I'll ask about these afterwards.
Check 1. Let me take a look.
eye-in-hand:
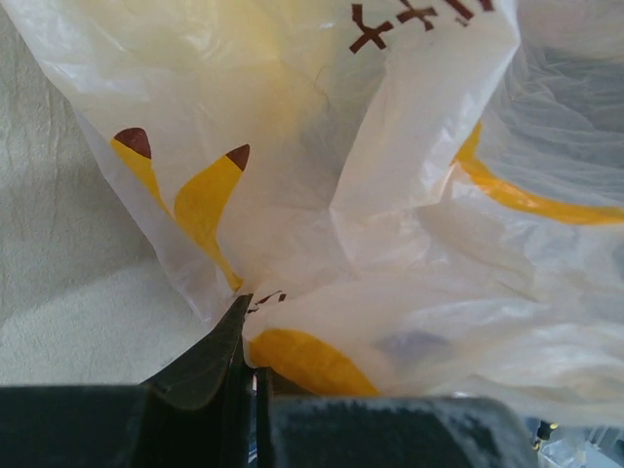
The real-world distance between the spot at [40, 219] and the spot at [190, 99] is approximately 6.7 centimeters.
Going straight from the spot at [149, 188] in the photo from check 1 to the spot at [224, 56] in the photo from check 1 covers 5.6 centimeters.
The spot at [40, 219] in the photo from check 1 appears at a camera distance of 13.2 centimeters.
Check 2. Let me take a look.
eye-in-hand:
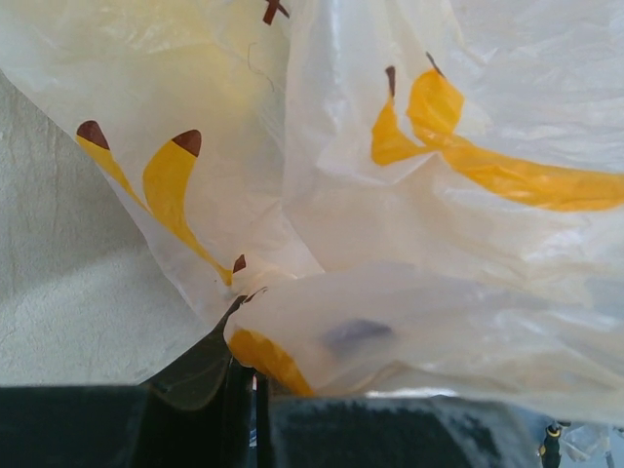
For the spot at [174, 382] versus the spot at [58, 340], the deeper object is the spot at [58, 340].
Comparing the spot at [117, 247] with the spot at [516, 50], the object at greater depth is the spot at [516, 50].
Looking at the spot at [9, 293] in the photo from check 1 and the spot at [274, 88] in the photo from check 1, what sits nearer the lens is the spot at [9, 293] in the photo from check 1.
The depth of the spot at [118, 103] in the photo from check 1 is 13.5 centimeters.
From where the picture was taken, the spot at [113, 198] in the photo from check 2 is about 15.9 centimeters away.
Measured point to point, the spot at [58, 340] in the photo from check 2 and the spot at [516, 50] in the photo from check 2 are 25.3 centimeters apart.
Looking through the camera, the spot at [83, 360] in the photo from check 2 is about 17.4 centimeters away.
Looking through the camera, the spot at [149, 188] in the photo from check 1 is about 14.8 centimeters away.
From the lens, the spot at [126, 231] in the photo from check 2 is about 16.7 centimeters away.
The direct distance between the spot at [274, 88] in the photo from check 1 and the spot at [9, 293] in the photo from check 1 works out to 12.2 centimeters.
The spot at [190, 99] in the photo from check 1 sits 15.1 centimeters from the camera.
